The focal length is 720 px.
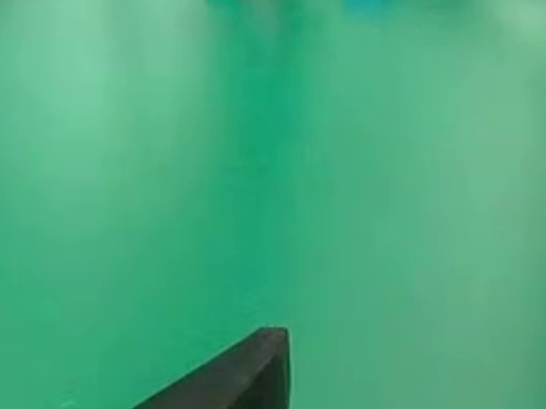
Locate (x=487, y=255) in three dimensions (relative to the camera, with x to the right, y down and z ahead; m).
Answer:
(0.089, 0.021, 0.286)

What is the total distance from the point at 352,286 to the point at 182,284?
6.7 centimetres

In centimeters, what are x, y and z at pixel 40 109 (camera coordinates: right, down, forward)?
(-11.9, -4.9, 39.9)

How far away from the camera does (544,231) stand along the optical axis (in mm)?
293

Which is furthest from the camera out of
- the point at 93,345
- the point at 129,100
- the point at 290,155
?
the point at 129,100

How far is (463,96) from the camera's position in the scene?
379mm

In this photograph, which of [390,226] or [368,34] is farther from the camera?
[368,34]

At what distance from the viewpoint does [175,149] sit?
361 mm

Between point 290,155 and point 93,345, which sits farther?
point 290,155

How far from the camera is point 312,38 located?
441mm

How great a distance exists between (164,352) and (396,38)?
10.13 inches

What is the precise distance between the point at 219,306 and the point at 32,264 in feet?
0.27

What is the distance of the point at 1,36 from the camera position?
0.47 metres

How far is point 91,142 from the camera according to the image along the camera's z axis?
1.213 ft

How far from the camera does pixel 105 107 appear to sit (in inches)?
15.56

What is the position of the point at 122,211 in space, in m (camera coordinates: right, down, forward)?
(-0.064, 0.003, 0.327)

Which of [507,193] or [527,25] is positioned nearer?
[507,193]

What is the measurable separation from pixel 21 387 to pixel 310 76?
0.23 meters

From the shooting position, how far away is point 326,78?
403mm

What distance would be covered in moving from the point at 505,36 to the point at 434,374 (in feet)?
0.86

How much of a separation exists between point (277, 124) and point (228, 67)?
0.07m

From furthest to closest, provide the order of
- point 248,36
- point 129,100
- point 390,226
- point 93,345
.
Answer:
point 248,36
point 129,100
point 390,226
point 93,345

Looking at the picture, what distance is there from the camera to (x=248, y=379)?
85 mm
